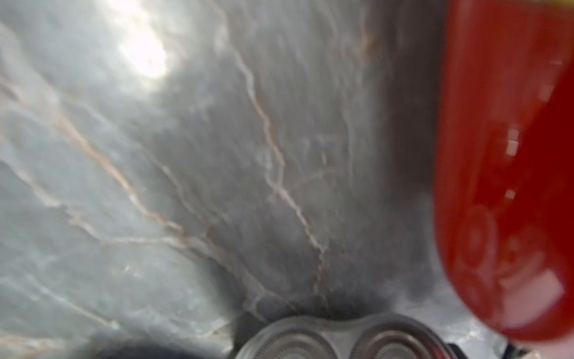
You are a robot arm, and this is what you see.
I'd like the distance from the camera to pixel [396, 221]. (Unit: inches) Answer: It's about 2.5 inches away.
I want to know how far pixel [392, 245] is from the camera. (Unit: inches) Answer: It's 2.7 inches away.
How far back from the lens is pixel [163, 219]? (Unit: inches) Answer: The depth is 2.5 inches.
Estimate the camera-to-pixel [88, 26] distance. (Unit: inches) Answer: Its depth is about 1.7 inches.
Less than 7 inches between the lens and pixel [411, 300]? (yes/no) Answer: yes
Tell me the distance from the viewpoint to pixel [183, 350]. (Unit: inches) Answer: Around 3.8 inches.
